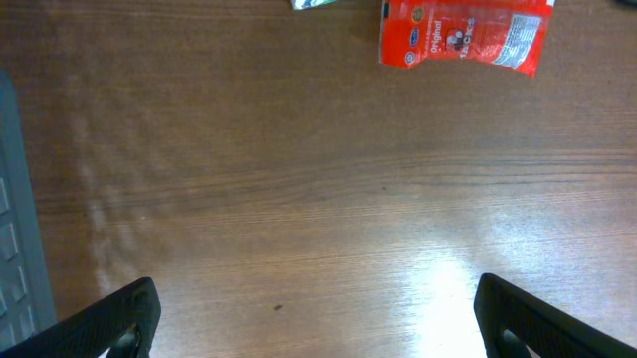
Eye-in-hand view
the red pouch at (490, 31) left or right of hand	right
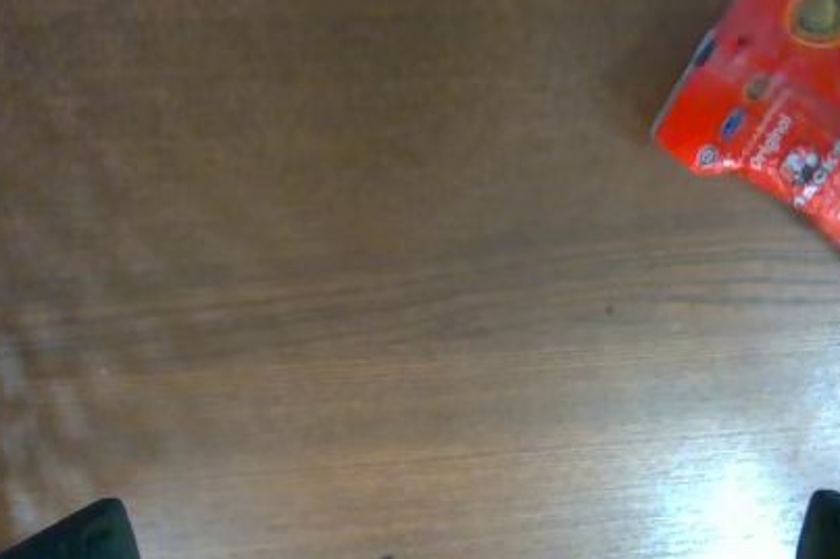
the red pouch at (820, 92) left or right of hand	right
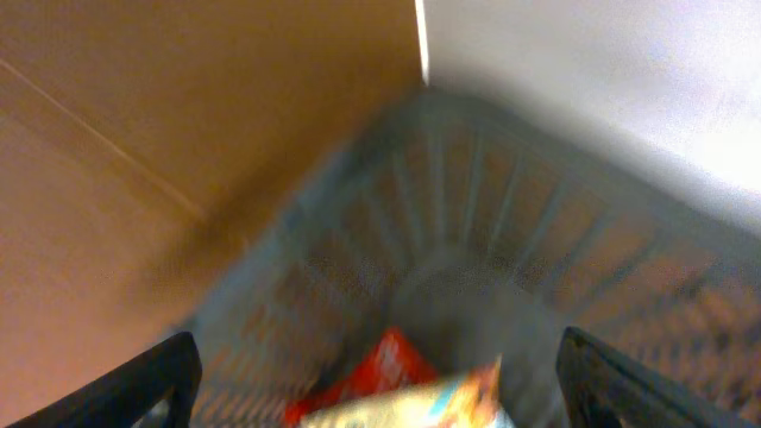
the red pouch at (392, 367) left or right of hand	right
